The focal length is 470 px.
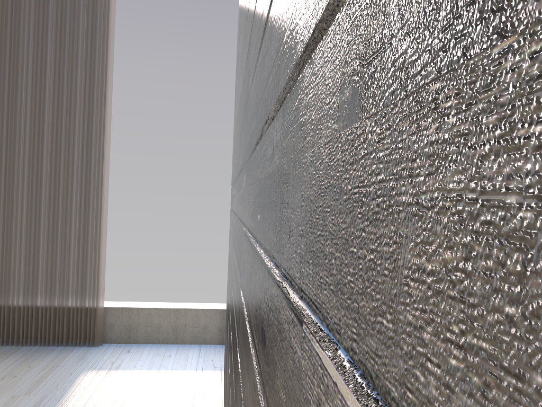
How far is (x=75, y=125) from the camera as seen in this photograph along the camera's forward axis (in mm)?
3247

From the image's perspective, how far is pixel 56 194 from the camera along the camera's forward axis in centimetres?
322

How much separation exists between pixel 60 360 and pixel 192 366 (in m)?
0.84

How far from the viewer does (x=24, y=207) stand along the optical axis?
10.6 feet

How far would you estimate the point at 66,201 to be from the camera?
127 inches

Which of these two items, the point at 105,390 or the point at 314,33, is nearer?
the point at 314,33

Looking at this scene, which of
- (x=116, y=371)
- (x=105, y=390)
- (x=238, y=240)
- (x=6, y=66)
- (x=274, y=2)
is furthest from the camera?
(x=6, y=66)

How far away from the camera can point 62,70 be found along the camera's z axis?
3222mm

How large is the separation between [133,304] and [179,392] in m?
1.08

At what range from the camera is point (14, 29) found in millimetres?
3190

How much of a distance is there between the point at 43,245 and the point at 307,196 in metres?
3.39

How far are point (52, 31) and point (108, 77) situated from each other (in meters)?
0.48

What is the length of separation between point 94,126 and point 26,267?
107 cm

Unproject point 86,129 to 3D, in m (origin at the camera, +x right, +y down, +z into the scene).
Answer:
(-1.27, -0.51, 3.24)

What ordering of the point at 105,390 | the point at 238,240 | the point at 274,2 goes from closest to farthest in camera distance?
the point at 274,2
the point at 238,240
the point at 105,390

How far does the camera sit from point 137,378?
274 cm

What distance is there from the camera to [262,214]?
480 millimetres

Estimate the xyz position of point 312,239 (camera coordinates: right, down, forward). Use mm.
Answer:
(19, 16, 210)

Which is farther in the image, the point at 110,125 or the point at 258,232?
the point at 110,125

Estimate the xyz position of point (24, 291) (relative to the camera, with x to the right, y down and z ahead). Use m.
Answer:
(-1.69, 0.60, 3.21)

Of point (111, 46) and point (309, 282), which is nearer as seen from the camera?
point (309, 282)

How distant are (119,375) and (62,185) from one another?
4.40 feet

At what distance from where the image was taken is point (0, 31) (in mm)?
3181
